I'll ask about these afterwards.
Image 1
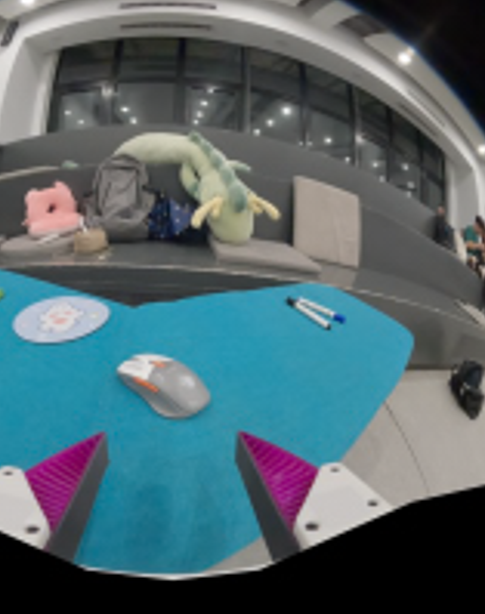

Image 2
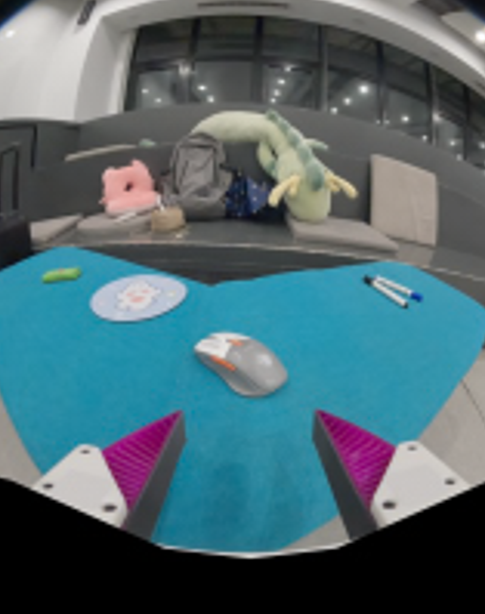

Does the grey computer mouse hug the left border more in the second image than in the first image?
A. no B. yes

A

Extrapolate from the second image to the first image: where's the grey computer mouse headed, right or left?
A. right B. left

B

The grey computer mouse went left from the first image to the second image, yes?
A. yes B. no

B

